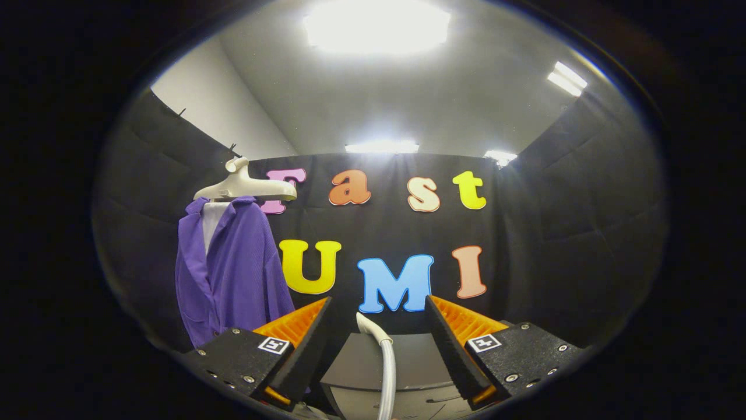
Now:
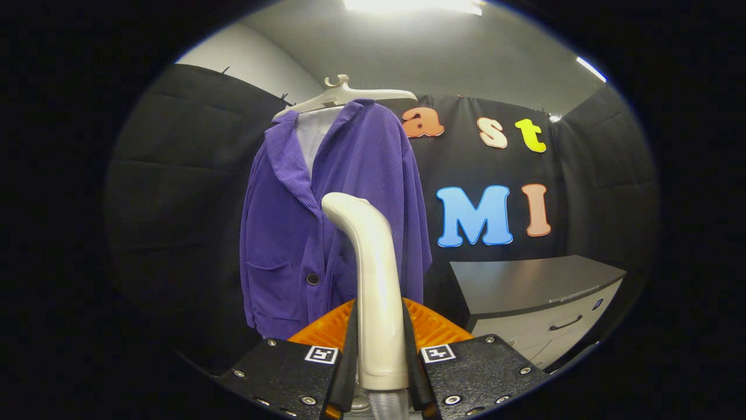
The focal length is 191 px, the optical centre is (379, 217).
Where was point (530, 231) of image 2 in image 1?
[461, 293]
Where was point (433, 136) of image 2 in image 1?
[359, 204]
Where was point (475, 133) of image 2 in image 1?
[404, 197]
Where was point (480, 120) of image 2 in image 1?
[411, 181]
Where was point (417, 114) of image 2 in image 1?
[346, 178]
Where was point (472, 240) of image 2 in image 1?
[393, 307]
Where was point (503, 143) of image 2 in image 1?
[434, 206]
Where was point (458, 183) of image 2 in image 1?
[381, 253]
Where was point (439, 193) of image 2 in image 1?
[360, 264]
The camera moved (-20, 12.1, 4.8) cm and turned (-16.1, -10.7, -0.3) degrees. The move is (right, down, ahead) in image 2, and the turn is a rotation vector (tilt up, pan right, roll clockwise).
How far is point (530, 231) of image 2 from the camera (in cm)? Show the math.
In image 1: (461, 293)
Lens distortion: too large to triangulate
Estimated depth ≈ 69.0 cm
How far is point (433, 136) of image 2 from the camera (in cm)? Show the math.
In image 1: (359, 204)
Lens distortion: too large to triangulate
Estimated depth ≈ 86.9 cm
